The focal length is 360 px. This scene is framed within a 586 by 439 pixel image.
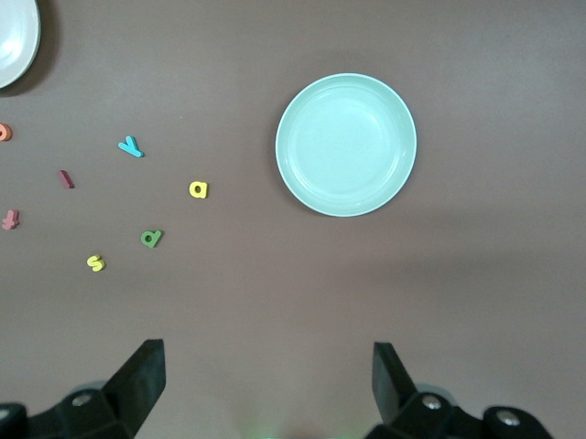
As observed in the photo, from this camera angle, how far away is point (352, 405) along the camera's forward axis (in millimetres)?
631

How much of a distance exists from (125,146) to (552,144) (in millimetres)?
630

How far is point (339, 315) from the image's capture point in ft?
1.931

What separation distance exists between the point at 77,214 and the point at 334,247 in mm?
406

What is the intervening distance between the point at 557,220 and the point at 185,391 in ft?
2.240

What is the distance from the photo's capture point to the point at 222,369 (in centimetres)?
61.5

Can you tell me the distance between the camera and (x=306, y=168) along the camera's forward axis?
1.724ft

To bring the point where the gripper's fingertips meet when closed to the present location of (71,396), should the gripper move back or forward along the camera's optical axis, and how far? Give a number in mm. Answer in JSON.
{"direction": "back", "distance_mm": 60}

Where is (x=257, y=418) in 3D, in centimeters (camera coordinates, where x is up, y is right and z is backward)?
(-36.0, -6.8, -64.0)

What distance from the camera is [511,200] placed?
541mm

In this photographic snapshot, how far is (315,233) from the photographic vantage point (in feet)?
1.820

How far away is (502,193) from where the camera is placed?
0.538 metres

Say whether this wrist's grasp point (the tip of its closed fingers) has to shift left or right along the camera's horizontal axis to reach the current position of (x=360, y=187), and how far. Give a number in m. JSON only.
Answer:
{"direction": "right", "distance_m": 0.108}

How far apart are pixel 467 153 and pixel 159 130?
45.6 cm

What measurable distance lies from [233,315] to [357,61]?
437mm

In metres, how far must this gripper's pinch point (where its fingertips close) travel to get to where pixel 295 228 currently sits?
0.392

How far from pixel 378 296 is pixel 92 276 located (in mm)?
468

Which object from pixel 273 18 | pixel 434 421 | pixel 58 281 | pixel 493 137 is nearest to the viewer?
pixel 434 421

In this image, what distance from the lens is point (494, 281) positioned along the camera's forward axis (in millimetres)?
573

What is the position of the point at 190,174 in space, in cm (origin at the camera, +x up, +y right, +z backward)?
(7.0, -15.7, -53.3)

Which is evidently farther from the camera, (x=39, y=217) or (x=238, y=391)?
(x=238, y=391)

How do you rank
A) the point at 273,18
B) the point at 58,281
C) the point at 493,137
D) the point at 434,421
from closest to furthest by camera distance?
the point at 434,421 → the point at 273,18 → the point at 493,137 → the point at 58,281

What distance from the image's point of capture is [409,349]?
0.603 meters

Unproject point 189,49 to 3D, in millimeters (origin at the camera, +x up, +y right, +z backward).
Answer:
(239, -147, -491)

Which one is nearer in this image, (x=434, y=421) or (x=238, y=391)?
(x=434, y=421)

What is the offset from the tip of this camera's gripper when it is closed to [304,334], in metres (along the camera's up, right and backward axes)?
(-0.132, 0.026, -0.433)

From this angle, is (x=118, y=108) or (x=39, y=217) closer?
(x=118, y=108)
